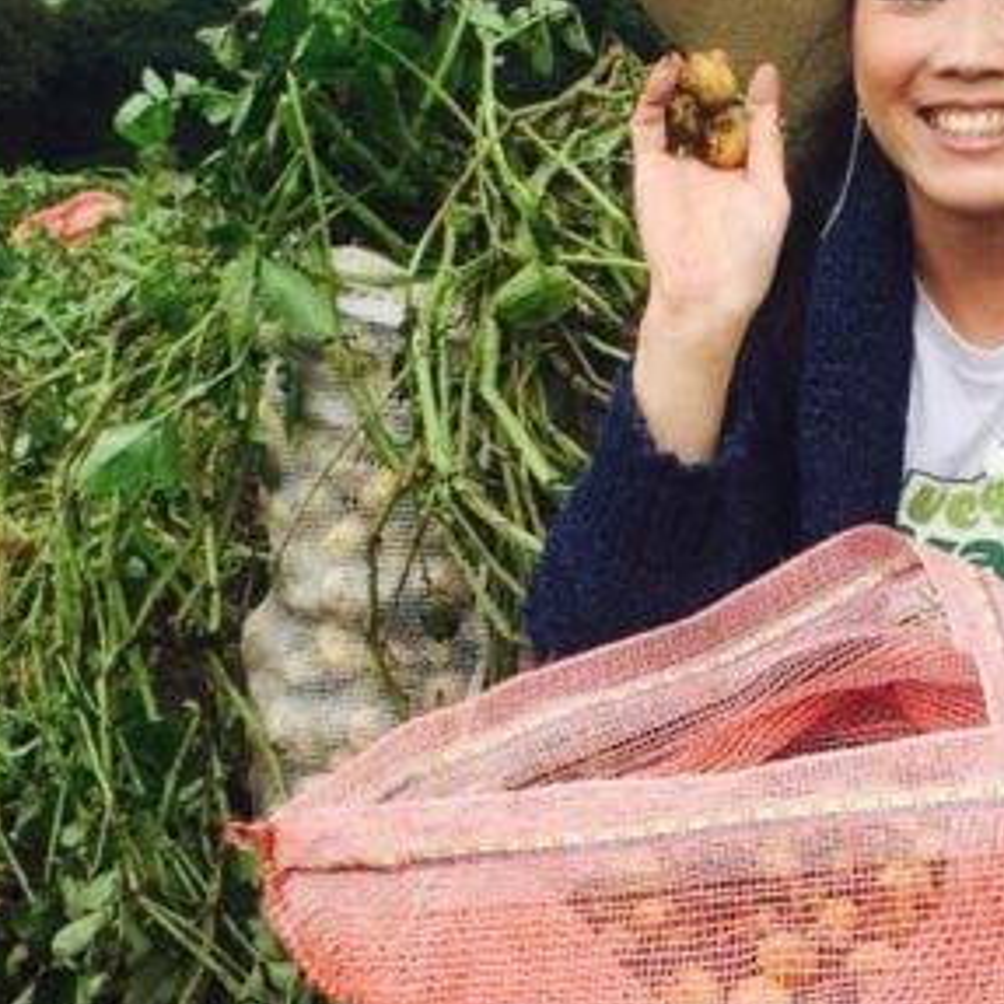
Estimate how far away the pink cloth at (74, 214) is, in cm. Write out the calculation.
Endpoints: (17, 244), (124, 199)
Actual size ≈ 25.5 cm
Apparent size = √((124 − 17)² + (244 − 199)²) = 116 px
Focal length ≈ 2240 px
Distance from the camera = focal length × actual size ÷ apparent size = 2240 × 25.5 ÷ 116 = 492.4 cm
